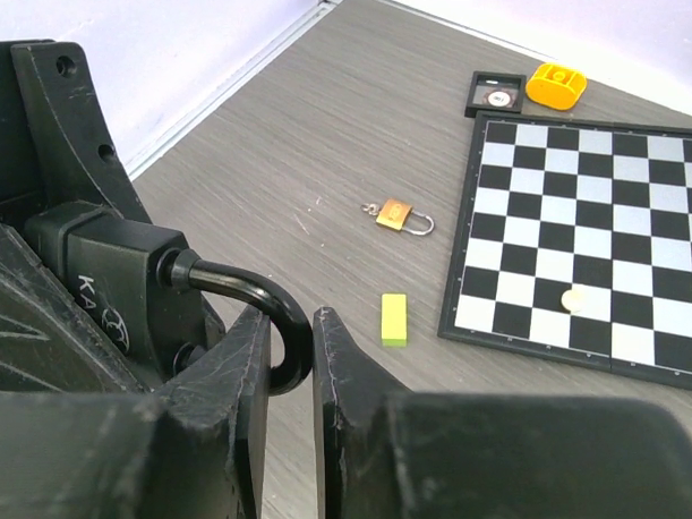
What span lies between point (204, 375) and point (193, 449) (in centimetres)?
4.5

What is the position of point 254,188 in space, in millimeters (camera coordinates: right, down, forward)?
(-122, -93, 639)

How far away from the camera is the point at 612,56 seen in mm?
666

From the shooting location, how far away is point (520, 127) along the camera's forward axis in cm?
63.0

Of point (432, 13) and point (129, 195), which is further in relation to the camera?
point (432, 13)

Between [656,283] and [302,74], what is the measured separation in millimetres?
531

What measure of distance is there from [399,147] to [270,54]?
288 mm

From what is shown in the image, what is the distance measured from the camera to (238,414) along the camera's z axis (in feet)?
0.234

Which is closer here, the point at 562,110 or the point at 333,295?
the point at 333,295

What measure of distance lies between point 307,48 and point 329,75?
0.074 meters

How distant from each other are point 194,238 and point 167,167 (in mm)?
136

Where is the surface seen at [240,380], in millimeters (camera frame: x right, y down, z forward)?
(-19, 22, 87)

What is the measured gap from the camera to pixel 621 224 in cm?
55.0

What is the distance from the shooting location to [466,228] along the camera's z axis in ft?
1.847

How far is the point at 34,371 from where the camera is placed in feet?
0.454

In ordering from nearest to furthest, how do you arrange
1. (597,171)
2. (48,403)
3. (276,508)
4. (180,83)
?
(48,403), (276,508), (597,171), (180,83)

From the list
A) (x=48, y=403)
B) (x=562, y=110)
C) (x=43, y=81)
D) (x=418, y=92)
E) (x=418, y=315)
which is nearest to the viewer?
(x=48, y=403)

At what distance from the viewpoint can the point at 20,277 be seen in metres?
0.123

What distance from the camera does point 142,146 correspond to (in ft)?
2.404

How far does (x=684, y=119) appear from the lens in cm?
63.5

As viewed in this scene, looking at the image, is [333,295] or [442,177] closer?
[333,295]

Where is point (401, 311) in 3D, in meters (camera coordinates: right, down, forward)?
(0.056, 0.054, 0.517)

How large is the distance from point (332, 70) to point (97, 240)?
26.23 inches
